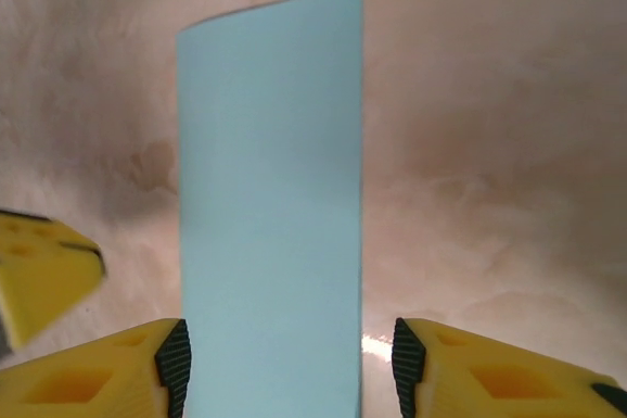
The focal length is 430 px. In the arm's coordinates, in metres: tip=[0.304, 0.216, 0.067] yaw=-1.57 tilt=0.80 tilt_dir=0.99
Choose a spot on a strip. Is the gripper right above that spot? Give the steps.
Strip: pixel (268, 195)
Going straight down, the gripper lands at: (406, 283)
Gap right in the picture ≈ -0.058 m
Gap up in the picture ≈ 0.024 m
Picture right, in the arm's axes = (cos(yaw), sin(yaw)) = (cos(-1.57), sin(-1.57)) = (0.001, -1.000)
Picture up, in the arm's axes = (-sin(yaw), cos(yaw)) = (1.000, 0.001)
Move = gap right × picture right + gap up × picture up = -0.058 × (0.001, -1.000) + 0.024 × (1.000, 0.001) = (0.024, 0.058) m
New position = tip + move = (0.304, 0.216) + (0.024, 0.058) = (0.328, 0.274) m
Length of the move = √(0.024² + 0.058²) = 0.063 m
Lined up (within 0.02 m)? 0.063 ≥ 0.02, so no
